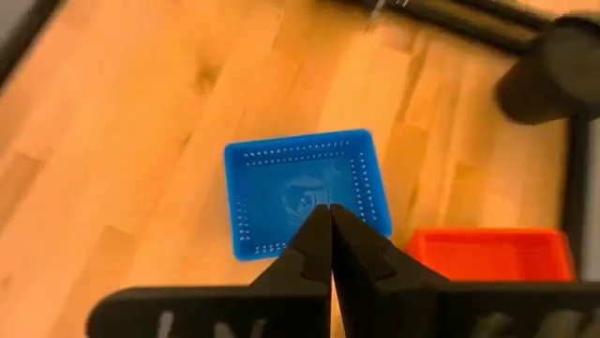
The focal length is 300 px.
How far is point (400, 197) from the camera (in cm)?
37.0
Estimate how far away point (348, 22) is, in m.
0.423
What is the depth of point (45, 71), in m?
0.360
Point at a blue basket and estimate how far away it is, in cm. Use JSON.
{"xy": [296, 173], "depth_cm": 35.2}
